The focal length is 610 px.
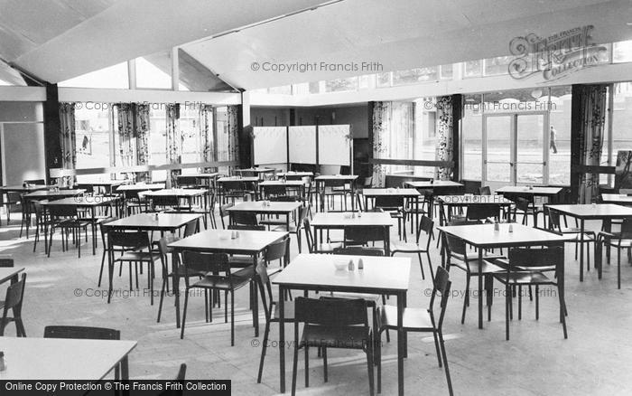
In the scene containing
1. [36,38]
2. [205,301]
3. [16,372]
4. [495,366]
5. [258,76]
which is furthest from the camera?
[258,76]

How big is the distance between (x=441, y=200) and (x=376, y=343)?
5.23 m

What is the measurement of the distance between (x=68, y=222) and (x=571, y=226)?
8.58 metres

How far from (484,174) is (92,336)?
41.2ft

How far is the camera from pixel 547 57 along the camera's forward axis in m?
12.0

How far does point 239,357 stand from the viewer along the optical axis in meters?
4.92

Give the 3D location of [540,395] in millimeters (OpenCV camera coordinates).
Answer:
(1515, 1332, 4113)

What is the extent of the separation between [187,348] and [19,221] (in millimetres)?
9401

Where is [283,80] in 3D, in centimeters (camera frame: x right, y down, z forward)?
(-80, -292, 1512)

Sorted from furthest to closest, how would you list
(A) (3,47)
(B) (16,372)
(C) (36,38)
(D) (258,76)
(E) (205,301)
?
(D) (258,76)
(A) (3,47)
(C) (36,38)
(E) (205,301)
(B) (16,372)

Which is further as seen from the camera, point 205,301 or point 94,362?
point 205,301

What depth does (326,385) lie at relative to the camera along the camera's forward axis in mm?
4328

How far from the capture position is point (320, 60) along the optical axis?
13188 mm

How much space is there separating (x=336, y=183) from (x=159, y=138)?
18.5ft

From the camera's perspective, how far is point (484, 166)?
14.6 m

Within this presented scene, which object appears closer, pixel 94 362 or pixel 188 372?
pixel 94 362

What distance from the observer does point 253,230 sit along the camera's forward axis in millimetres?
6895

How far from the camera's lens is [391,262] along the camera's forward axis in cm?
483

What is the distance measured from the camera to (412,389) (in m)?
4.25

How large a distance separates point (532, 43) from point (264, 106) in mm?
9893

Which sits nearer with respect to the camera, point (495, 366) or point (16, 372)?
point (16, 372)

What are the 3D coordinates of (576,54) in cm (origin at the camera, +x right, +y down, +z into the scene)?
(513, -282, 1199)

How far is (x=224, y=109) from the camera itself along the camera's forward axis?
1706cm
